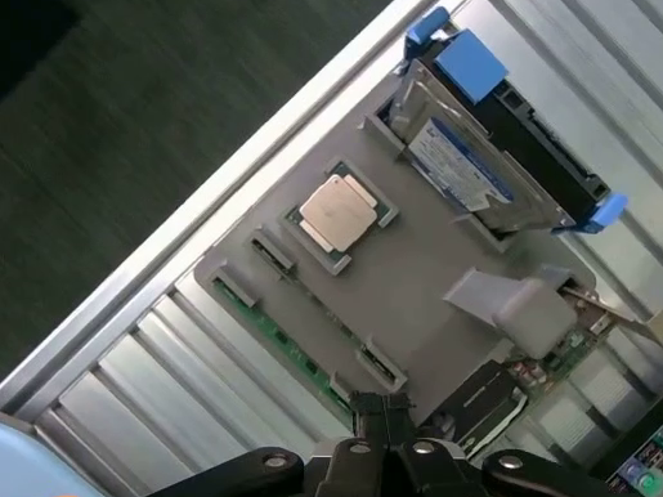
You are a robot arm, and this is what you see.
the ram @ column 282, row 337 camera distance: 354 mm
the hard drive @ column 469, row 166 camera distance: 262 mm
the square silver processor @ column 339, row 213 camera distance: 349 mm
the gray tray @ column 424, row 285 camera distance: 363 mm
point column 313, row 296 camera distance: 360 mm
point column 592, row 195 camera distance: 213 mm
